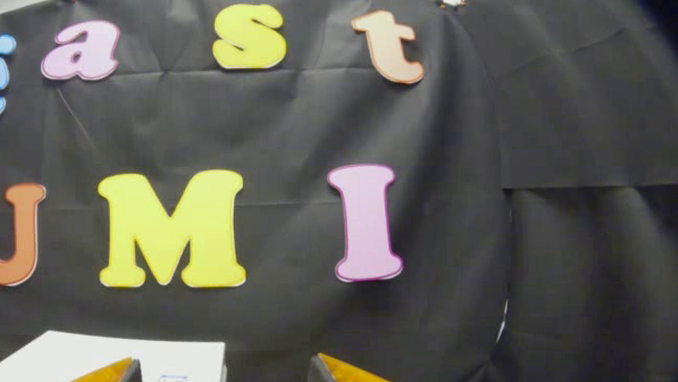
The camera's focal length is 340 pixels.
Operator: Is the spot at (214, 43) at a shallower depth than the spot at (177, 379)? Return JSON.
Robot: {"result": false}
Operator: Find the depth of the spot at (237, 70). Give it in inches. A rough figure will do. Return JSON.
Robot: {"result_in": 31}
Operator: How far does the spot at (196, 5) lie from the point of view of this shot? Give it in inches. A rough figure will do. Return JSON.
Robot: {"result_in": 30}
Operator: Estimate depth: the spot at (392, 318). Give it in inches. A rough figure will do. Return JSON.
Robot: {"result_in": 32}
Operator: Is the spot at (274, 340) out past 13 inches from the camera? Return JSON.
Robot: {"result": true}
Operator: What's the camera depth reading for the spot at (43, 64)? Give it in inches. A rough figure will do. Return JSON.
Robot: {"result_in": 23}
